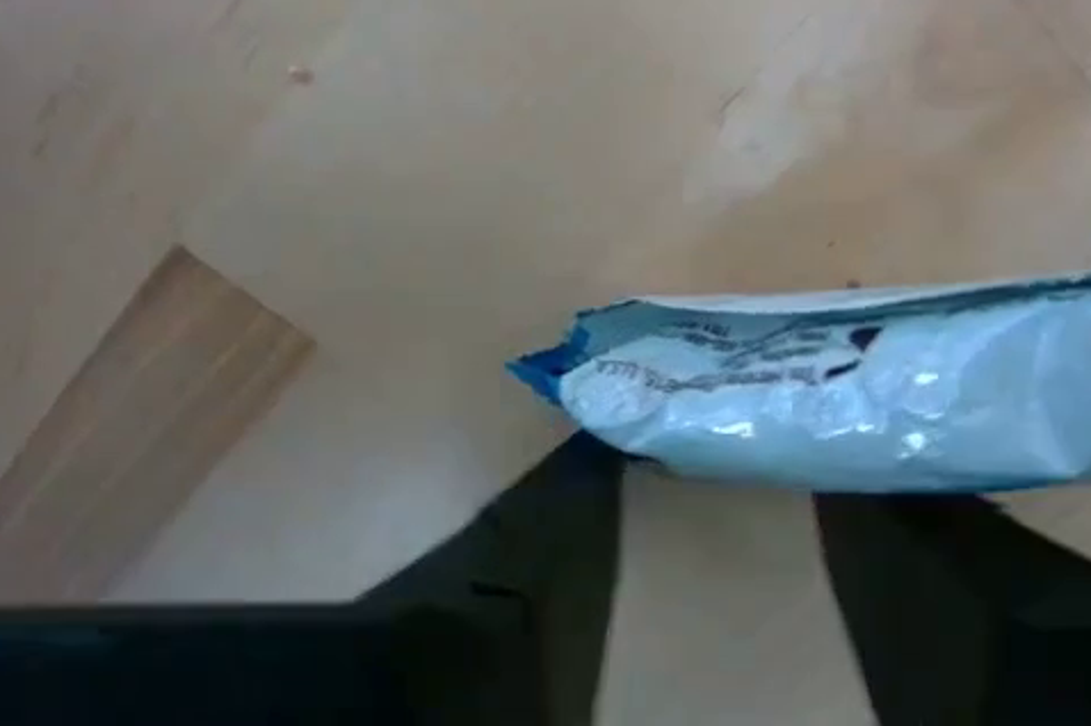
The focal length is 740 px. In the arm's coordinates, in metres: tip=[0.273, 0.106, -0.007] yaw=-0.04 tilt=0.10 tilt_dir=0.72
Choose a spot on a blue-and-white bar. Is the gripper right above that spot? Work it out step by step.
Blue-and-white bar: at (946, 382)
Where the gripper would land: (717, 443)
Gap right in the image ≈ 0.014 m
Gap up in the image ≈ 0.025 m
Image right, in the arm's axes = (cos(yaw), sin(yaw)) = (cos(-0.04), sin(-0.04)) = (0.999, -0.040)
Image up, in the arm's axes = (-sin(yaw), cos(yaw)) = (0.040, 0.999)
Move = gap right × image right + gap up × image up = 0.014 × (0.999, -0.040) + 0.025 × (0.040, 0.999) = (0.015, 0.024) m
Goal = tip + move = (0.273, 0.106) + (0.015, 0.024) = (0.288, 0.130) m
Distance to move = √(0.015² + 0.024²) = 0.028 m
Lined up (within 0.02 m)? 0.028 ≥ 0.02, so no
